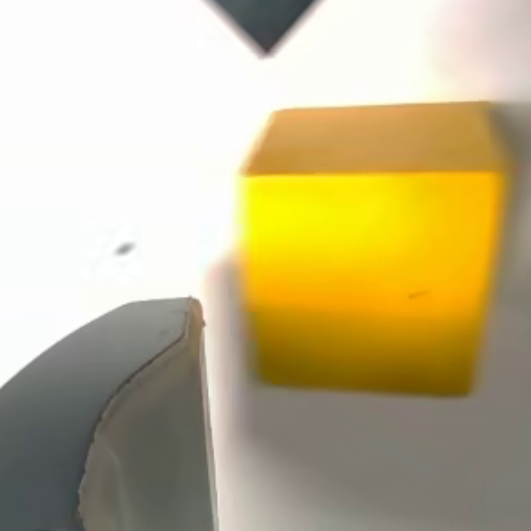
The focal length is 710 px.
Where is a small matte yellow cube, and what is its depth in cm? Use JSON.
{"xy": [370, 202], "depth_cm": 10.6}
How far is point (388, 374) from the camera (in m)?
0.12
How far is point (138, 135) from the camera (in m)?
0.15
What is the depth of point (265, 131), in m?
0.13
